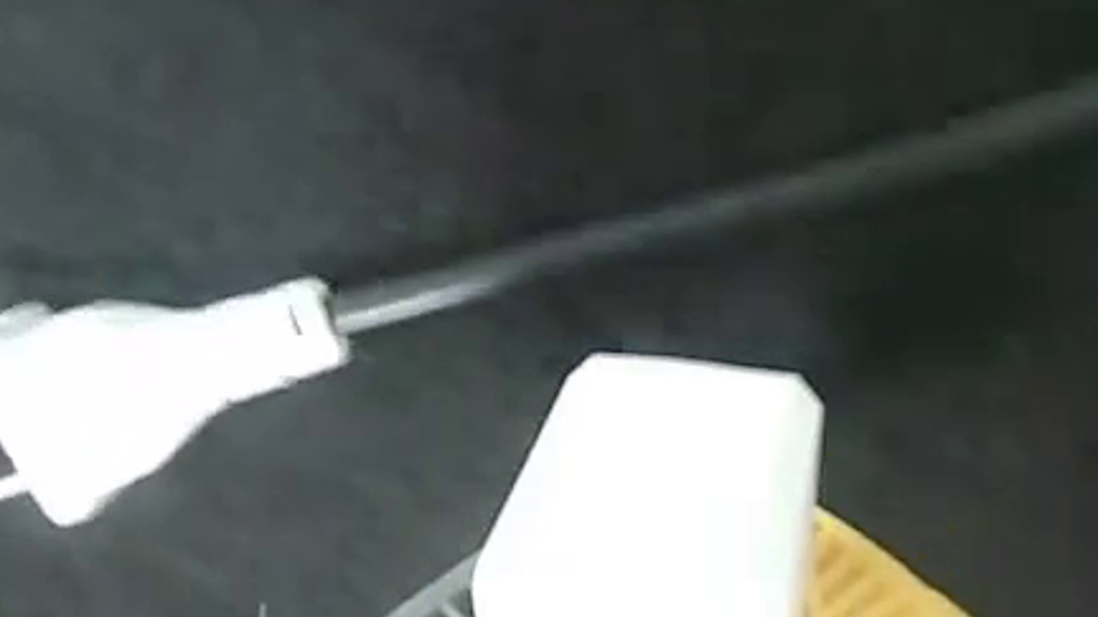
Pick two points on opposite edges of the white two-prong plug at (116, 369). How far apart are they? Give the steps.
Physical size ≈ 2.1 cm
Edge pixels: (78, 307), (171, 459)
Size in the image = √((171 - 78)² + (459 - 307)²) = 178 px
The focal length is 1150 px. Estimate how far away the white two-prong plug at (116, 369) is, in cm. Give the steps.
Depth = focal length × physical size / size in the image = 1150 × 2.1 / 178 = 13.6 cm
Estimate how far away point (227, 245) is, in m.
0.140
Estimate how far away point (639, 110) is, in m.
0.132
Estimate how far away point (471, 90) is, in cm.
13.2
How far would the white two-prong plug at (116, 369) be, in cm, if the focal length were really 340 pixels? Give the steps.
Depth = focal length × physical size / size in the image = 340 × 2.1 / 178 = 4.0 cm
